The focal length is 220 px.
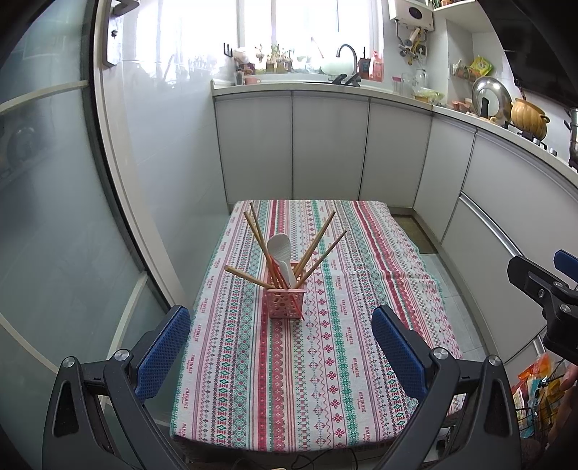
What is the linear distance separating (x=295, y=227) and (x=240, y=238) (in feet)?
0.594

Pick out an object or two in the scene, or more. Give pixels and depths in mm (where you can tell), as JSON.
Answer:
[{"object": "sink faucet", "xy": [355, 61], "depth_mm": 1059}, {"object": "orange pot", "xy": [528, 118]}, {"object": "white rice paddle", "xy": [280, 250], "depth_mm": 418}, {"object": "patterned tablecloth", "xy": [336, 362], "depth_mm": 374}, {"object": "pan lid", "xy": [490, 96]}, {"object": "glass door", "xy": [43, 217]}]

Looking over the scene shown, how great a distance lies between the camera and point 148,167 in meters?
0.531

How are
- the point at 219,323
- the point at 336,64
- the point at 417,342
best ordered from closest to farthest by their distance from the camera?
the point at 417,342, the point at 219,323, the point at 336,64

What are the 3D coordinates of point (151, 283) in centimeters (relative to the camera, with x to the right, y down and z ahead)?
(-27.1, 8.2, 39.6)

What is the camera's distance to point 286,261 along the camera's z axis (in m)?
0.427

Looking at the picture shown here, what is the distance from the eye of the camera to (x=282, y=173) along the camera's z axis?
1.215m

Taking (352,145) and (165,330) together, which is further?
(352,145)

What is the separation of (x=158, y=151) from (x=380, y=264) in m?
0.744

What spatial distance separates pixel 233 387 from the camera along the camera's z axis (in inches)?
13.01

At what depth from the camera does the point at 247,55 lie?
1.174 m

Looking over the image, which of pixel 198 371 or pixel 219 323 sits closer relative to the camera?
pixel 198 371

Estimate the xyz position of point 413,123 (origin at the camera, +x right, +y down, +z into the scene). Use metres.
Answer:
(0.740, -0.683, 0.958)

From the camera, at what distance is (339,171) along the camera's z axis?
1.188 meters

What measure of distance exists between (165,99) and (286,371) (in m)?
0.829

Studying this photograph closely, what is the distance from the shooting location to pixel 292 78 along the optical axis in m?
1.300

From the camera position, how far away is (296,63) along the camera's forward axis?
49.50 inches

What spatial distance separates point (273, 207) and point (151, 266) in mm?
522
